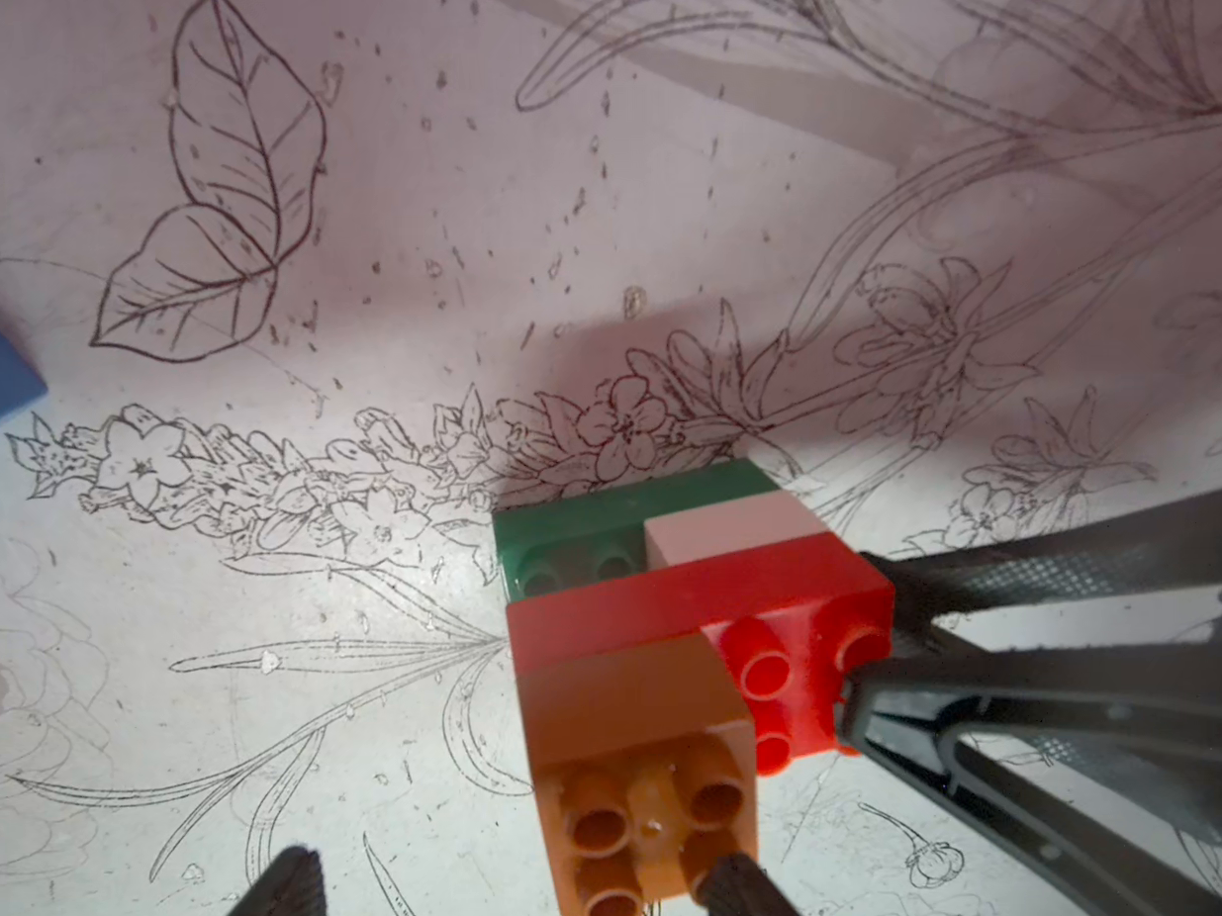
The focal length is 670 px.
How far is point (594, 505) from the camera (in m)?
0.155
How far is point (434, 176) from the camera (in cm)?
13.1
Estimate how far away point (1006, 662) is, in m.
0.096
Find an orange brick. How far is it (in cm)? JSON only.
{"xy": [640, 732], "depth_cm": 9.3}
